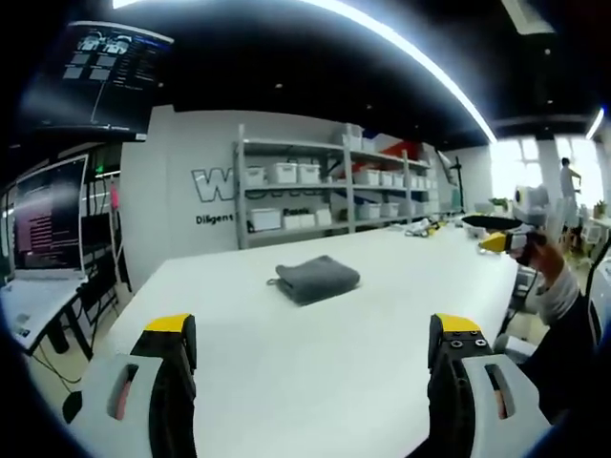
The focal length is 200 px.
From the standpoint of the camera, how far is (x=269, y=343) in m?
0.30

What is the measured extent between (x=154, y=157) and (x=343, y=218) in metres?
3.06

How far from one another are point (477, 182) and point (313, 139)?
480.3cm

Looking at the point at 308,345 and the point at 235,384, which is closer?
the point at 235,384

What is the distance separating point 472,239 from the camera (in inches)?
35.44

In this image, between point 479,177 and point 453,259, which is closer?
point 453,259

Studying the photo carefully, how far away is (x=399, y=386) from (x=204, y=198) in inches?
109.69

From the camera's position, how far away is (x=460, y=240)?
0.91 meters

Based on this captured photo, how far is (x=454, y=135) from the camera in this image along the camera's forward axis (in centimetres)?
388.0

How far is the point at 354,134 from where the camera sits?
114.86 inches

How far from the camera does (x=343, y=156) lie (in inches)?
124.78

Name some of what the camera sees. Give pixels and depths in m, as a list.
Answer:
- folded towel [313,280]: 0.467 m

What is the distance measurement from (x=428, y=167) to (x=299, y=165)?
341.3cm

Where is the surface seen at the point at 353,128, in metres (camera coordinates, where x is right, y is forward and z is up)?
(0.708, 2.898, 1.591)

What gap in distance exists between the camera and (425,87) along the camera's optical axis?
2.29m

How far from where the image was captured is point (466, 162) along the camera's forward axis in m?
4.41

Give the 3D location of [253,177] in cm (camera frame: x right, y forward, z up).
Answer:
(-66.6, 231.4, 60.2)

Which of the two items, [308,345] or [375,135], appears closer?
[308,345]
